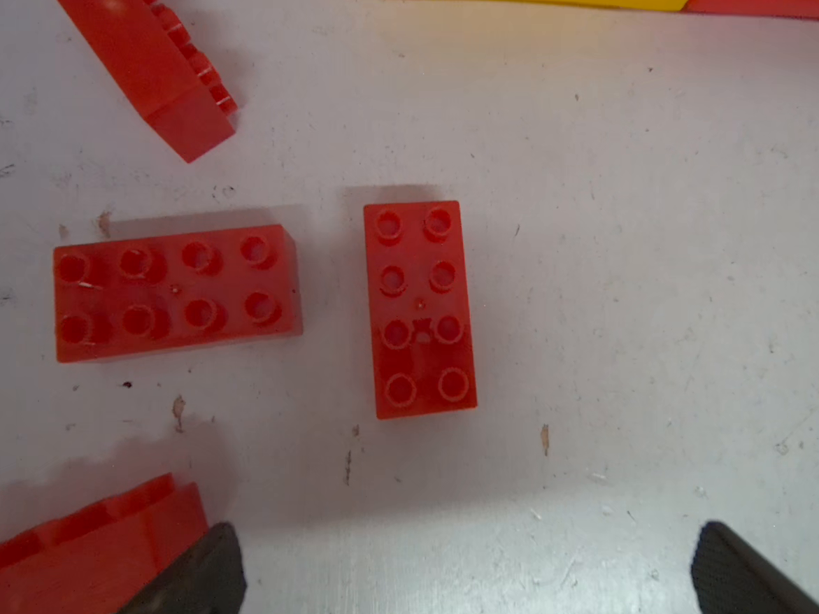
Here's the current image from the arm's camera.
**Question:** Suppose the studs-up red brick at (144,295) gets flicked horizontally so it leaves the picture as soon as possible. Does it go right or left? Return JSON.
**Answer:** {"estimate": "left"}

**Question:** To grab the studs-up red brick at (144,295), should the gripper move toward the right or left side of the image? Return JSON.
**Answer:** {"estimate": "left"}

